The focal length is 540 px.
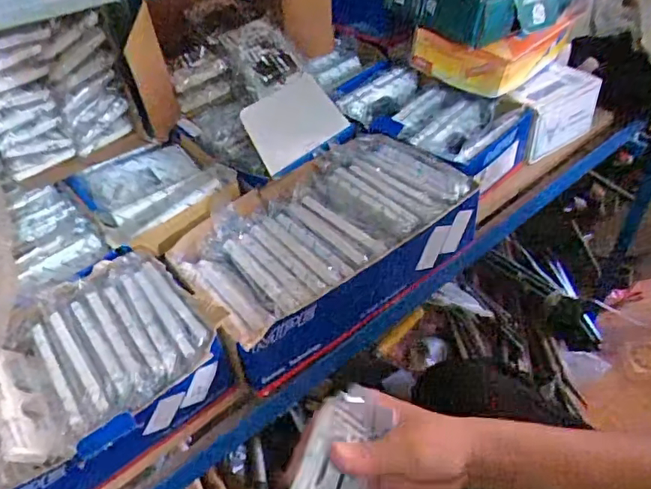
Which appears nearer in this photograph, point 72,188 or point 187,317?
point 187,317

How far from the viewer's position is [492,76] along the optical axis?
0.63 metres

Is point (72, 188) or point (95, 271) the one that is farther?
point (72, 188)

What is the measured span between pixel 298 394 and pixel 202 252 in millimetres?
167

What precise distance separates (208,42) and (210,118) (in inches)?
3.71

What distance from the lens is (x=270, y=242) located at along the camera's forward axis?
21.19 inches

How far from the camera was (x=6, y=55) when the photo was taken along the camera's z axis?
518 mm

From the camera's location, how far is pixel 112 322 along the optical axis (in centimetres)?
46.3

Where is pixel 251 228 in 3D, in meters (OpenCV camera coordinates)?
(-0.075, -0.016, 0.550)

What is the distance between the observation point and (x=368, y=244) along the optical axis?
51.3 centimetres

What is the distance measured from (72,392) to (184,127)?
0.35 m

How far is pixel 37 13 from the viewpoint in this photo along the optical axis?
0.49m

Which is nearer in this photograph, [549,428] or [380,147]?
[549,428]

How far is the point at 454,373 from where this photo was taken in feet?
3.43

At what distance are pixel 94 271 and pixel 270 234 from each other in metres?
0.17

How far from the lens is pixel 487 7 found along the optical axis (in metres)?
0.60

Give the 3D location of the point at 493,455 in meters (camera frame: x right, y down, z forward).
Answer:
(0.126, 0.158, 0.404)

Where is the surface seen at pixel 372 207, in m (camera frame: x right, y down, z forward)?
(0.047, -0.037, 0.545)

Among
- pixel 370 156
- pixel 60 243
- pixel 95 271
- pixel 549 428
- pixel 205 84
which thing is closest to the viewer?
pixel 549 428

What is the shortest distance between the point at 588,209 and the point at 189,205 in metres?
1.07

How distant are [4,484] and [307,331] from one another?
0.25 metres

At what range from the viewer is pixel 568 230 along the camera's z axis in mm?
1307

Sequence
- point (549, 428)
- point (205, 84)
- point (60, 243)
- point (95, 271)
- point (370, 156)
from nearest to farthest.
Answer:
point (549, 428), point (95, 271), point (60, 243), point (370, 156), point (205, 84)
